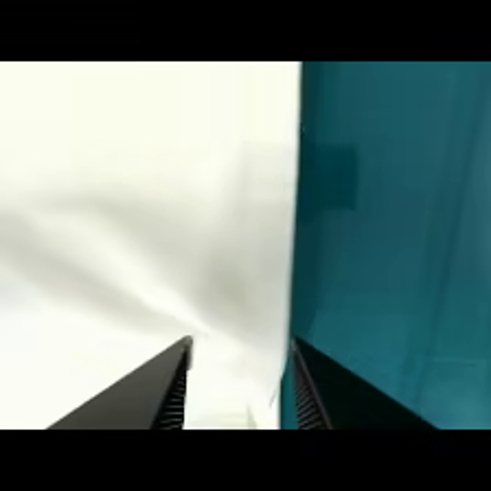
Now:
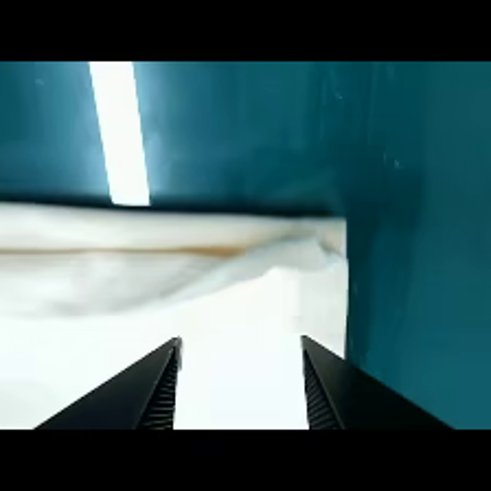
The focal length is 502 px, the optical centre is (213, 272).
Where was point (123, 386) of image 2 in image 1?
on the gripper
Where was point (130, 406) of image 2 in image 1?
on the gripper
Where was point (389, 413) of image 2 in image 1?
on the gripper
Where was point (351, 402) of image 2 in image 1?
on the gripper
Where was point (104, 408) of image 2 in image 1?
on the gripper
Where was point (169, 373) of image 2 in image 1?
on the gripper
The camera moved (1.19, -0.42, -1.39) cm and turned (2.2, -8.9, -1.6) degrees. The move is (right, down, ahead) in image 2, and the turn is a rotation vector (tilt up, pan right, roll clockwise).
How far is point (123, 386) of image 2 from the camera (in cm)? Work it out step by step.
In image 1: it moves with the camera, so can't triangulate
Depth by eye ≈ 12.8 cm
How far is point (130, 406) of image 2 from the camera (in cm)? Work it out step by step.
In image 1: it moves with the camera, so can't triangulate
Depth by eye ≈ 11.8 cm
